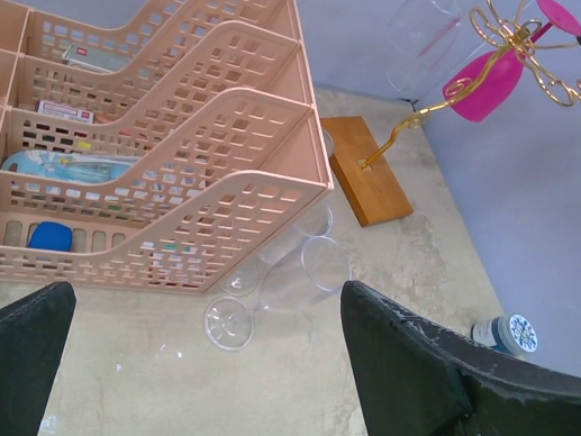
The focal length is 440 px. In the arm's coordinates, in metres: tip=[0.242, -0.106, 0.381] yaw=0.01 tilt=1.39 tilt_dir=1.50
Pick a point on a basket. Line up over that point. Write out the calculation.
Basket: pixel (220, 126)
Going straight down, the gripper lands at: (75, 415)
Gap right in the image ≈ 0.062 m
Gap up in the image ≈ 0.214 m
Image right, in the arm's axes = (cos(yaw), sin(yaw)) = (cos(0.01), sin(0.01)) = (1.000, 0.010)
Image up, in the arm's axes = (-sin(yaw), cos(yaw)) = (-0.010, 1.000)
Move = gap right × image right + gap up × image up = 0.062 × (1.000, 0.010) + 0.214 × (-0.010, 1.000) = (0.060, 0.215) m
Goal = tip + move = (0.242, -0.106) + (0.060, 0.215) = (0.302, 0.109) m
Distance to move = √(0.060² + 0.215²) = 0.223 m
Lined up to begin with (within 0.02 m)? 0.223 ≥ 0.02, so no
